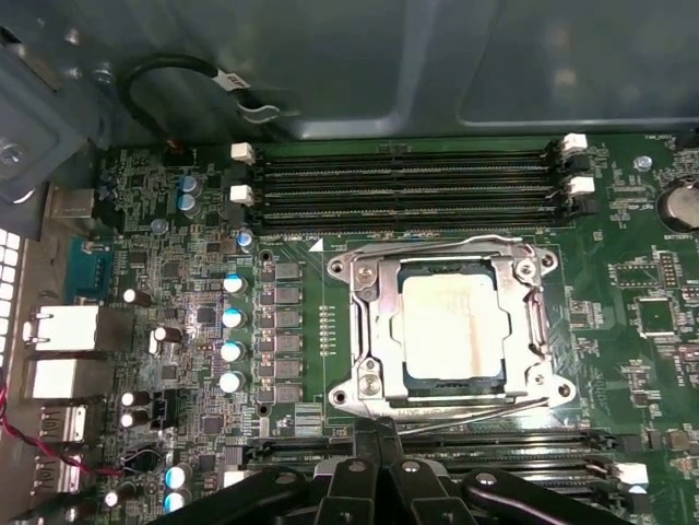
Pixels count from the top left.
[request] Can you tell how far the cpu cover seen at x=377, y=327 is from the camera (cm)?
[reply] It's 18.1cm away.
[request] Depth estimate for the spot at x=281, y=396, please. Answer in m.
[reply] It's about 0.175m away.
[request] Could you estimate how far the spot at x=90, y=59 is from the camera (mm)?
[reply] Around 148mm.
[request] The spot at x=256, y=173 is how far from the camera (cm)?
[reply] That's 19.0cm.
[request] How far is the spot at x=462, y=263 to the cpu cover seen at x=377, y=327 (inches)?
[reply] Looks like 1.9in.
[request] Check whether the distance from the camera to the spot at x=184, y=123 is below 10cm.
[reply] Nope
